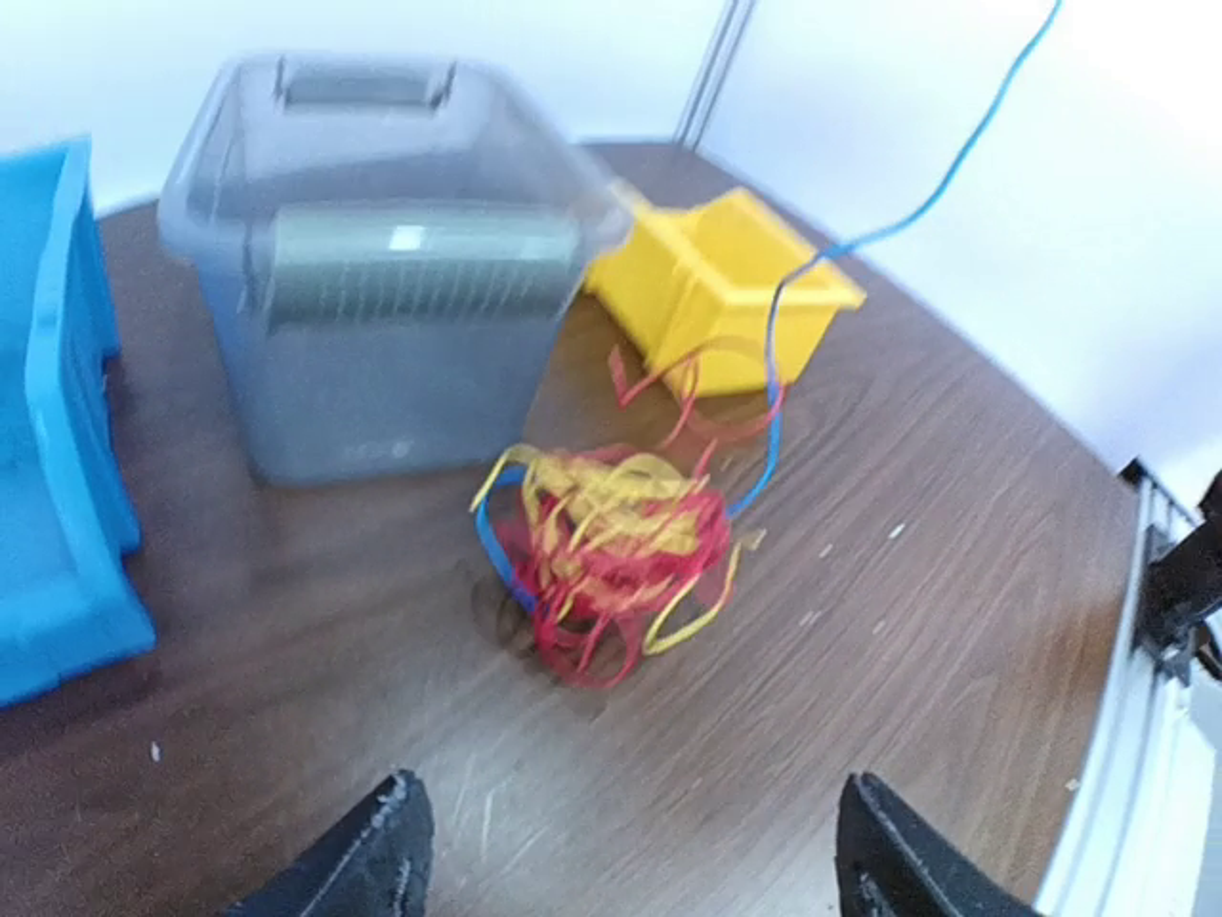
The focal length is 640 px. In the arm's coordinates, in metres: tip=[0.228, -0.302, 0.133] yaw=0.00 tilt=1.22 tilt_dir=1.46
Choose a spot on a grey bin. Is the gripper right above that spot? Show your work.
Grey bin: at (388, 228)
Going straight down, the gripper lands at: (522, 897)
Offset right in the picture: about -0.076 m
Offset up in the picture: about 0.135 m
Picture right, in the arm's axes = (cos(yaw), sin(yaw)) = (cos(0.00), sin(0.00)) = (1.000, 0.000)
Picture up, in the arm's axes = (-sin(yaw), cos(yaw)) = (0.000, 1.000)
Move = offset right * picture right + offset up * picture up = -0.076 * (1.000, 0.000) + 0.135 * (0.000, 1.000) = (-0.076, 0.135) m
Target = tip + move = (0.228, -0.302) + (-0.076, 0.135) = (0.152, -0.167) m
Length of the move = sqrt((-0.076)^2 + 0.135^2) = 0.155 m
Lined up (within 0.02 m)? 0.155 >= 0.02, so no
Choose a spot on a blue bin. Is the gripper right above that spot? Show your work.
Blue bin: at (73, 616)
Going straight down, the gripper lands at: (522, 897)
Offset right in the picture: about -0.153 m
Offset up in the picture: about 0.040 m
Picture right, in the arm's axes = (cos(yaw), sin(yaw)) = (cos(0.00), sin(0.00)) = (1.000, 0.000)
Picture up, in the arm's axes = (-sin(yaw), cos(yaw)) = (0.000, 1.000)
Move = offset right * picture right + offset up * picture up = -0.153 * (1.000, 0.000) + 0.040 * (0.000, 1.000) = (-0.153, 0.040) m
Target = tip + move = (0.228, -0.302) + (-0.153, 0.040) = (0.075, -0.262) m
Length of the move = sqrt((-0.153)^2 + 0.040^2) = 0.158 m
Lined up (within 0.02 m)? 0.158 >= 0.02, so no
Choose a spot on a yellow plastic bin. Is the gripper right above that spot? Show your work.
Yellow plastic bin: at (694, 277)
Going straight down, the gripper lands at: (522, 897)
Offset right in the picture: about 0.048 m
Offset up in the picture: about 0.283 m
Picture right, in the arm's axes = (cos(yaw), sin(yaw)) = (cos(0.00), sin(0.00)) = (1.000, 0.000)
Picture up, in the arm's axes = (-sin(yaw), cos(yaw)) = (0.000, 1.000)
Move = offset right * picture right + offset up * picture up = 0.048 * (1.000, 0.000) + 0.283 * (0.000, 1.000) = (0.048, 0.283) m
Target = tip + move = (0.228, -0.302) + (0.048, 0.283) = (0.276, -0.019) m
Length of the move = sqrt(0.048^2 + 0.283^2) = 0.287 m
Lined up (within 0.02 m)? 0.287 >= 0.02, so no
